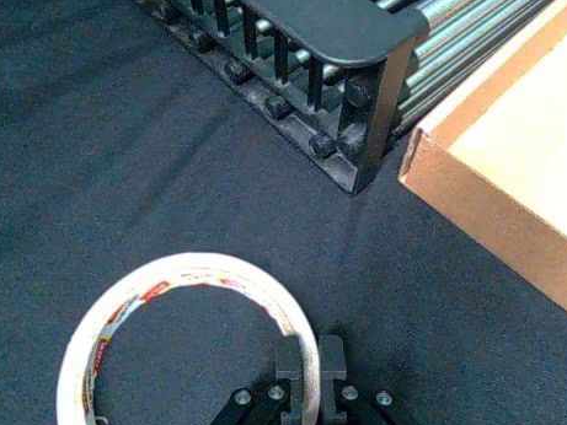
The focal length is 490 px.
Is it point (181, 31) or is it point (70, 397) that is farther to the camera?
point (181, 31)

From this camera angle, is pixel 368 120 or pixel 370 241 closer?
pixel 368 120

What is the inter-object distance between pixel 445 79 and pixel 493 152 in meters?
0.043

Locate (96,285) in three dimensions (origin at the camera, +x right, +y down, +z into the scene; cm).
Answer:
(-7.7, 3.0, 20.2)

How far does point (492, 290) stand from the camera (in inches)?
7.77

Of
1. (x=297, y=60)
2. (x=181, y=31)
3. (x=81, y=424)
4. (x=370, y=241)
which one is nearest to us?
(x=81, y=424)

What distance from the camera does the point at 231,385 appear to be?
18.1 cm

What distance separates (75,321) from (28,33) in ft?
0.616

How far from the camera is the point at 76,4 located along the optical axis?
298 millimetres

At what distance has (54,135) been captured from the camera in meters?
0.244

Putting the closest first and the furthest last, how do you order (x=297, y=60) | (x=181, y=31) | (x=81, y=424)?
(x=81, y=424)
(x=297, y=60)
(x=181, y=31)

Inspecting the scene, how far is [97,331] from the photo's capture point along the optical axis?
185 millimetres

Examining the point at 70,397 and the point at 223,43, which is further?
the point at 223,43

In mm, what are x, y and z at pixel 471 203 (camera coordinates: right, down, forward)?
(77, -4, 196)

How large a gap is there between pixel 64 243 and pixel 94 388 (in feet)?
0.216

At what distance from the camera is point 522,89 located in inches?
9.84

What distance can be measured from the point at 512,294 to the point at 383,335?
57 mm

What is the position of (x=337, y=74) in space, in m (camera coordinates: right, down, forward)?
(0.028, -0.072, 0.251)

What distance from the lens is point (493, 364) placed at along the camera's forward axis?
0.599 ft

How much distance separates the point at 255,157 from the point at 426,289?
0.100m

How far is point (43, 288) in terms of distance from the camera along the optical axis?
0.202m

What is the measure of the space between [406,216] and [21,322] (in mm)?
166

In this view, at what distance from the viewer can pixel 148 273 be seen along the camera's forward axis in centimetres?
19.6
